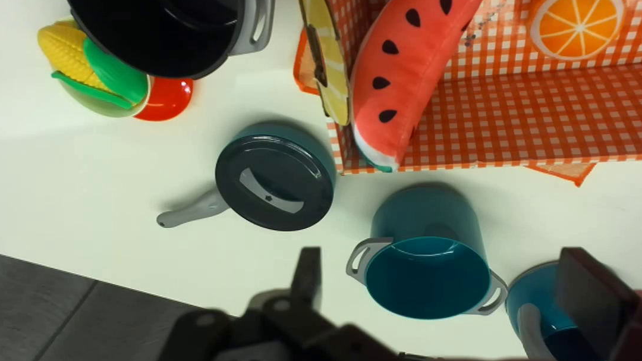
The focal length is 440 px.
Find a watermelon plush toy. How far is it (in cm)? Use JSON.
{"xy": [409, 47], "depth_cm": 26.6}
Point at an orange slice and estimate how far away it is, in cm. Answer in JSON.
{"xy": [575, 18], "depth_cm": 26.9}
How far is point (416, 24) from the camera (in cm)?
26.1
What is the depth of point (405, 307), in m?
0.447
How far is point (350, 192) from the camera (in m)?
0.440
